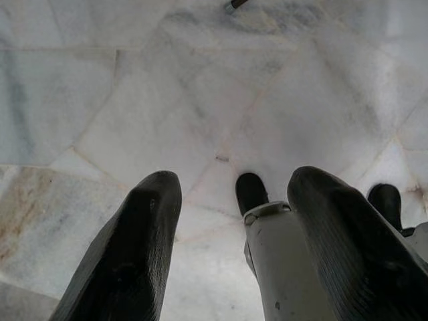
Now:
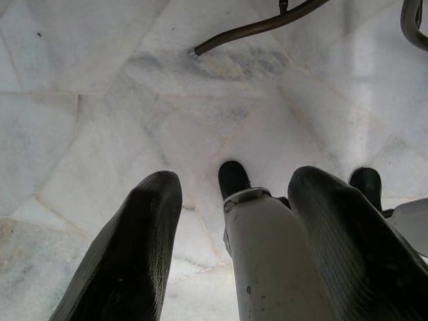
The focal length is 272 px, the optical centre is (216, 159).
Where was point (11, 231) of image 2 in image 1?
[50, 181]
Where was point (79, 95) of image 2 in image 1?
[117, 50]
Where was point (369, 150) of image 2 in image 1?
[407, 101]
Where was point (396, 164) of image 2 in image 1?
out of view
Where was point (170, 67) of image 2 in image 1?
[206, 22]
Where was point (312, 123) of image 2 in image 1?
[347, 75]
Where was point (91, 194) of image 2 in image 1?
[127, 146]
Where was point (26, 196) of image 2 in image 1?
[64, 148]
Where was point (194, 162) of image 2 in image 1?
[228, 114]
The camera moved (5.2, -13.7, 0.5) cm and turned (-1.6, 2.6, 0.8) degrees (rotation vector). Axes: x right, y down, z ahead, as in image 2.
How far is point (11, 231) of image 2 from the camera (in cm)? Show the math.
In image 1: (50, 181)
Lens distortion: small
Without the rotation = (50, 181) rotated by (1.6, -2.6, -0.8) degrees = (33, 176)
Disparity in y = 176 − 231 = -55 px
Pixels from centre = 176 − 159 = 17 px
Depth = (focal length × move down − pixels from centre × move ahead) ÷ disparity = (272 × (-13.7) − 17 × 0.5) ÷ (-55) = (-3726.4 − 8.5) ÷ (-55) = -3734.9 ÷ (-55) = 67.9 cm
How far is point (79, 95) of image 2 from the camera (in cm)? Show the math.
In image 1: (117, 50)
Lens distortion: small
Without the rotation = (117, 50) rotated by (1.6, -2.6, -0.8) degrees = (100, 41)
Disparity in y = 41 − 95 = -54 px
Pixels from centre = 41 − 159 = -118 px
Depth = (focal length × move down − pixels from centre × move ahead) ÷ disparity = (272 × (-13.7) − (-118) × 0.5) ÷ (-54) = (-3726.4 − (-59)) ÷ (-54) = -3667.4 ÷ (-54) = 67.9 cm
